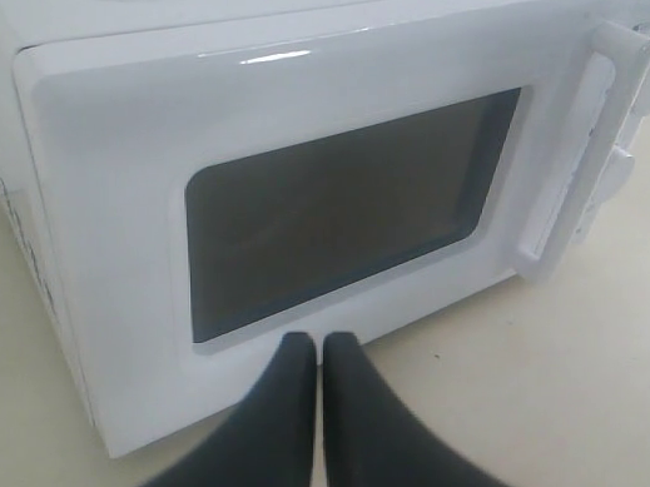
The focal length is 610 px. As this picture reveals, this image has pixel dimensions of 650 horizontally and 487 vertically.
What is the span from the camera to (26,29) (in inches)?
9.51

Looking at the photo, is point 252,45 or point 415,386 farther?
point 415,386

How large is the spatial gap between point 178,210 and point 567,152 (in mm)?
266

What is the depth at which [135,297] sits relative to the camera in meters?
0.292

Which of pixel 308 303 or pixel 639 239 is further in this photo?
pixel 639 239

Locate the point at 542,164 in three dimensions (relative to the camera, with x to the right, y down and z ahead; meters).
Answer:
(0.145, -0.052, 0.411)

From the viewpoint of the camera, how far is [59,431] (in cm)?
40.2

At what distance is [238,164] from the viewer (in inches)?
11.03

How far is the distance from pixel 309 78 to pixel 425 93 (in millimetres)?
70

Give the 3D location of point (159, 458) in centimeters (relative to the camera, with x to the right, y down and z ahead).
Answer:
(-10.4, 13.5, 39.1)

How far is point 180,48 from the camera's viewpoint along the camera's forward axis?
0.787 ft

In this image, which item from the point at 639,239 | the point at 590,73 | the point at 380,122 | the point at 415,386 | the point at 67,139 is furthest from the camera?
the point at 639,239

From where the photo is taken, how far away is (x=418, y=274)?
0.451m

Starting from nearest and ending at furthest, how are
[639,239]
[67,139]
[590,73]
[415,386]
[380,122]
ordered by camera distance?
[67,139] < [380,122] < [590,73] < [415,386] < [639,239]

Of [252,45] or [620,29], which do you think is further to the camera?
[620,29]

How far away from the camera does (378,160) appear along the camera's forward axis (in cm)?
33.6

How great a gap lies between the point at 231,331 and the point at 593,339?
306mm

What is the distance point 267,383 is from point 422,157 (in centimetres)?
28.3

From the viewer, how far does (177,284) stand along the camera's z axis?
303mm

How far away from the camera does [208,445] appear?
74mm

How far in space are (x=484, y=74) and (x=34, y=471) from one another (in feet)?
1.148

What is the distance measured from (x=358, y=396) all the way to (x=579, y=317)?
0.482 metres

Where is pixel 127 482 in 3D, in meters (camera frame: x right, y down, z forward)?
(-0.120, 0.145, 0.379)
